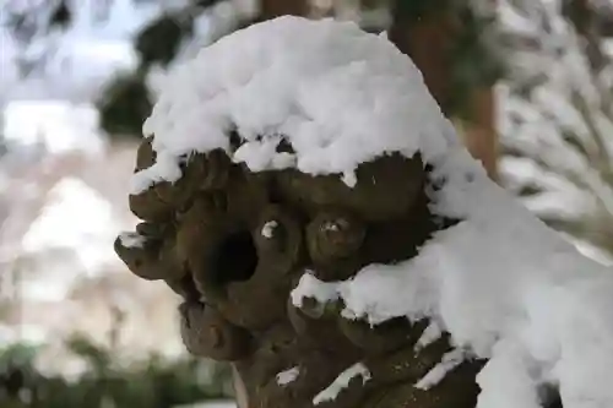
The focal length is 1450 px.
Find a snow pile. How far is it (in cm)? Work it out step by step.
Pixel: (294, 101)
Opposite edges: (152, 113), (427, 93)
Span in the image = sqrt((427 - 152)^2 + (113 - 93)^2) = 276 px
True span ≈ 29.0 cm
Depth = focal length * true span / span in the image = 1450 * 29.0 / 276 = 152.4 cm
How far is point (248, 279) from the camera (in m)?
1.530
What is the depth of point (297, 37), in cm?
157.1
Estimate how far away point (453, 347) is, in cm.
144.8
